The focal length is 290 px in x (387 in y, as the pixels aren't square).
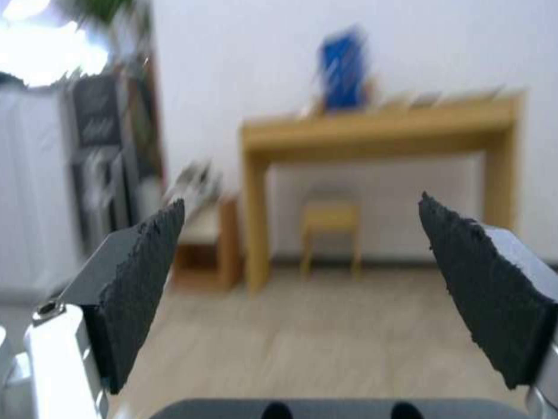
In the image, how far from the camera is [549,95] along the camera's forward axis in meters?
1.637

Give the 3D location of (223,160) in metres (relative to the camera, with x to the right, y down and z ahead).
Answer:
(-0.446, -0.297, 2.340)

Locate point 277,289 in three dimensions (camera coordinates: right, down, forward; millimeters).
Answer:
(-9, 379, 1851)

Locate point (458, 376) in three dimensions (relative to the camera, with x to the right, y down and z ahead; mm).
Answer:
(681, 476, 1089)

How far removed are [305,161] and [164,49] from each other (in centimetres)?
136.0

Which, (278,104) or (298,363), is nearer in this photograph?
(298,363)

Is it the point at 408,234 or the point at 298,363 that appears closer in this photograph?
the point at 298,363

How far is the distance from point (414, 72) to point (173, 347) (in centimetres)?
182.9

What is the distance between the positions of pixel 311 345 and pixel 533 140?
1.595 metres

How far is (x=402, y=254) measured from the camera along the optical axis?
1.995 metres

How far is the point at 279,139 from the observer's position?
170.9 centimetres

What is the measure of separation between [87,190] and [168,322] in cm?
150.0

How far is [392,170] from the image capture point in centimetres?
197.1

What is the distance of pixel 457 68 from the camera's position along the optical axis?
1.750 m

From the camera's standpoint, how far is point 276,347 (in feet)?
4.352

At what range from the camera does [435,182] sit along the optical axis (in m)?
1.898

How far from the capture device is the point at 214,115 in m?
2.306

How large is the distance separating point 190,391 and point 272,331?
1.509 feet

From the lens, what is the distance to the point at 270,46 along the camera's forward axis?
6.867ft

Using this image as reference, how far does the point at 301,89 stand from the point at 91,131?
6.205ft
